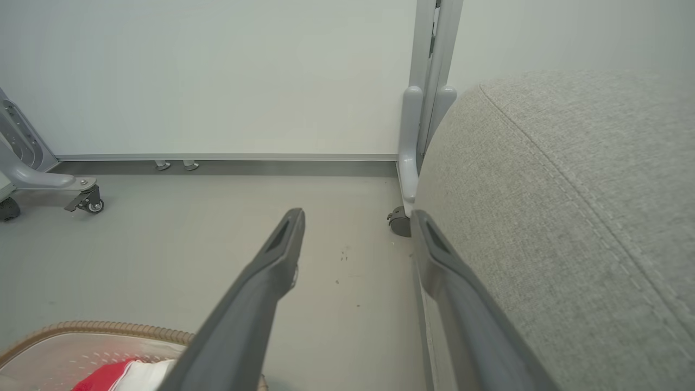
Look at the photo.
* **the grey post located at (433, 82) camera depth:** 52.7 cm.
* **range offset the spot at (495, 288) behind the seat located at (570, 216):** 2.4 cm.
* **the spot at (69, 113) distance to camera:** 61.1 cm.
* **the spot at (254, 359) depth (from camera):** 6.4 cm.
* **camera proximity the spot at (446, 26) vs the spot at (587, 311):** The spot at (587, 311).
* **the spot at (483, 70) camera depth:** 50.6 cm.
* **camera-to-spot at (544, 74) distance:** 23.6 cm.
